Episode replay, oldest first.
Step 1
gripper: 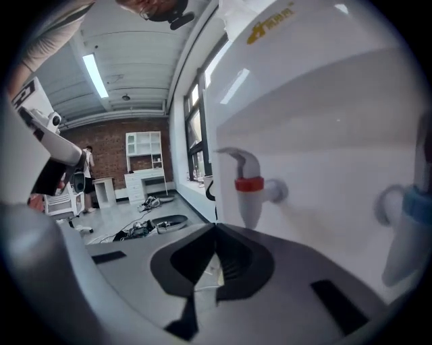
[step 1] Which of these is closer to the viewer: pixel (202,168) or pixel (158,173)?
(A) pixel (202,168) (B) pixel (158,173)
A
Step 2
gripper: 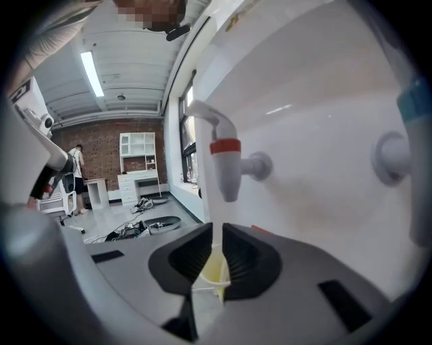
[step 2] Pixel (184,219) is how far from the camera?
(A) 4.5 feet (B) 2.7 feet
A
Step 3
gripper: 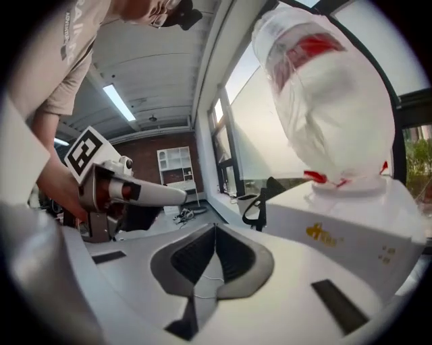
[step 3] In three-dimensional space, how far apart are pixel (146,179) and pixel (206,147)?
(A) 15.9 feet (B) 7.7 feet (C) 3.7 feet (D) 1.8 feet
B
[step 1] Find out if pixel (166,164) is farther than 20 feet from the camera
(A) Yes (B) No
B
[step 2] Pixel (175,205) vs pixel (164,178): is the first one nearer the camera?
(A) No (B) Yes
B
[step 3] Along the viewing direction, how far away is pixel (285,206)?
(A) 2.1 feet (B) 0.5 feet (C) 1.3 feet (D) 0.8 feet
B
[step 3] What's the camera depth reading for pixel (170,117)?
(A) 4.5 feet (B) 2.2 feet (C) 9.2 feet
C
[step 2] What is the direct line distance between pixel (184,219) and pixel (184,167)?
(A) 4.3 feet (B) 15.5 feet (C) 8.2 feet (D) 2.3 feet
A
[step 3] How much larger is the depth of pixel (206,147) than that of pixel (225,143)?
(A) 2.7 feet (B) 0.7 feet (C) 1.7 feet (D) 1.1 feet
D
